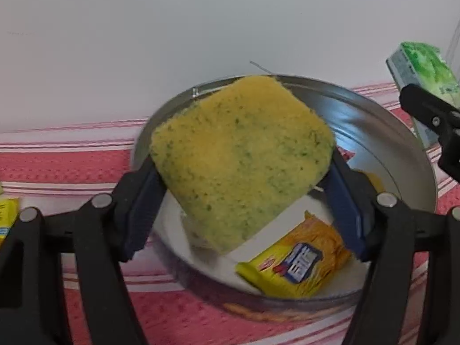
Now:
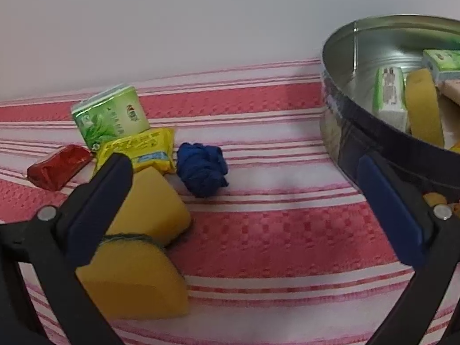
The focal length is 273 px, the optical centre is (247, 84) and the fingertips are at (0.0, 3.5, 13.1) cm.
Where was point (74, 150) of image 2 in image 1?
out of view
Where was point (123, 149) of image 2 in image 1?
out of view
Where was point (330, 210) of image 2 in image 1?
[147, 296]
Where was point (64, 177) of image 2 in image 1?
out of view
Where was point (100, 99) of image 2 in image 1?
out of view
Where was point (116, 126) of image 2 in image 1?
out of view
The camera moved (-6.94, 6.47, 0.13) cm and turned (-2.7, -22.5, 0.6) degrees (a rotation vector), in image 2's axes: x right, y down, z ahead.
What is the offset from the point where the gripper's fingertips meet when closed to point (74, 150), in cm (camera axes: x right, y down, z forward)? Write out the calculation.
In image 1: out of view, so can't triangulate
Estimated depth ≈ 23.3 cm
Right of the camera ≈ -17.8 cm
Down from the camera ≈ 6.7 cm
Offset = (right, down, depth) - fingertips = (-17.8, 6.7, 23.3) - (0.0, 3.5, 13.1) = (-17.8, 3.2, 10.2) cm
Between the fingers? no
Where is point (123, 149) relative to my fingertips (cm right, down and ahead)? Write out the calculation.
In image 1: out of view, so can't triangulate
Estimated depth ≈ 23.1 cm
Right of the camera ≈ -11.5 cm
Down from the camera ≈ 6.0 cm
Offset = (right, down, depth) - fingertips = (-11.5, 6.0, 23.1) - (0.0, 3.5, 13.1) = (-11.5, 2.5, 10.0) cm
Between the fingers? no
